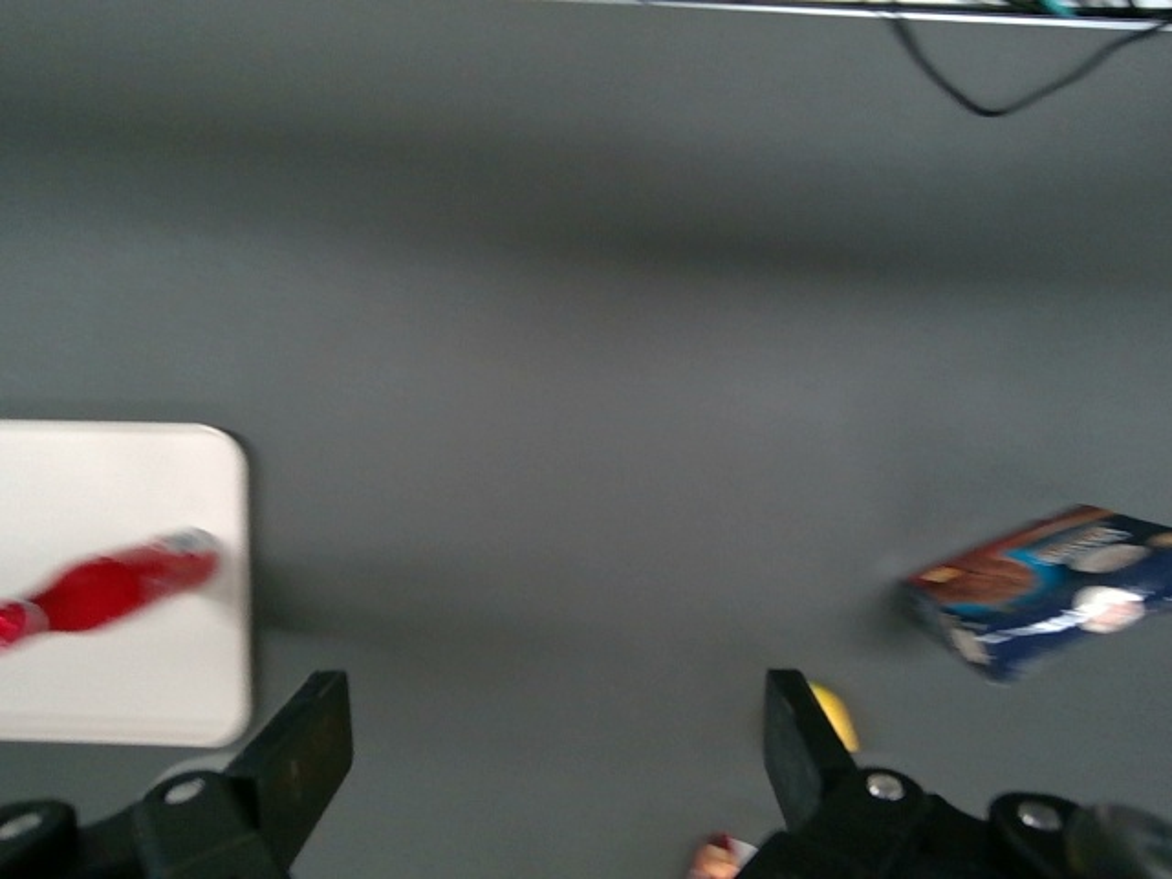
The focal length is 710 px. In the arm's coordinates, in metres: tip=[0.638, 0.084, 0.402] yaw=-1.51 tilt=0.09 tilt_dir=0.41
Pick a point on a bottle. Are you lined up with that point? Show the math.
Bottle: at (101, 590)
Going straight down, the gripper lands at: (602, 485)
Gap right in the image ≈ -0.327 m
Gap up in the image ≈ -0.051 m
Image right, in the arm's axes = (cos(yaw), sin(yaw)) = (cos(-1.51), sin(-1.51)) = (0.061, -0.998)
Image up, in the arm's axes = (-sin(yaw), cos(yaw)) = (0.998, 0.061)
Move = gap right × image right + gap up × image up = -0.327 × (0.061, -0.998) + (-0.051) × (0.998, 0.061) = (-0.071, 0.323) m
New position = tip + move = (0.638, 0.084) + (-0.071, 0.323) = (0.567, 0.407) m
Length of the move = √((-0.071)² + 0.323²) = 0.331 m
Lined up (within 0.02 m)? 0.331 ≥ 0.02, so no
